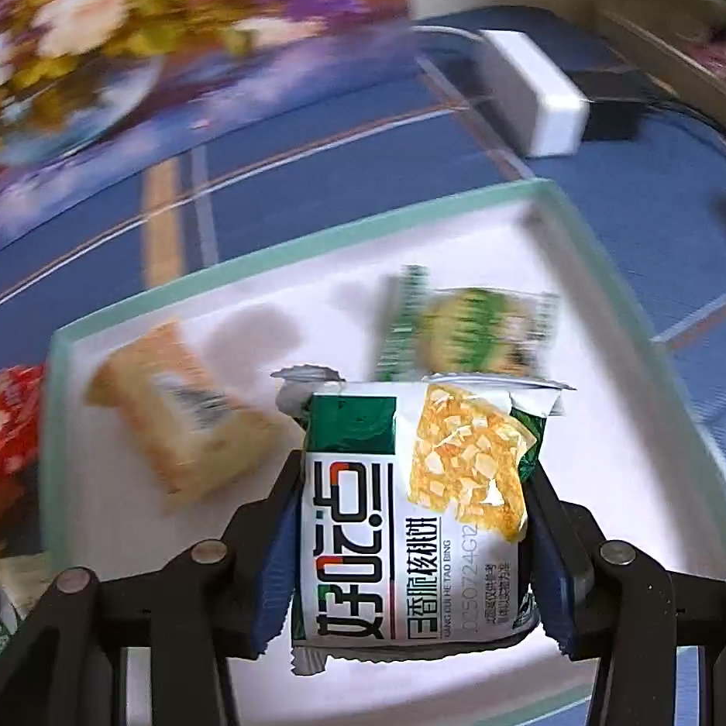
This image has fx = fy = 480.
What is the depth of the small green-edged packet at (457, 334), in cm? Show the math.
Physical size ≈ 7.3 cm
Endpoints: (387, 320), (546, 353)
Size in the image = √((546 − 387)² + (353 − 320)²) = 162 px
Distance = focal length × physical size ÷ size in the image = 480 × 7.3 ÷ 162 = 21.6 cm
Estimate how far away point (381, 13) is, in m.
0.31
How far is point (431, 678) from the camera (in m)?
0.16
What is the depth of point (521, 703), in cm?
14.3
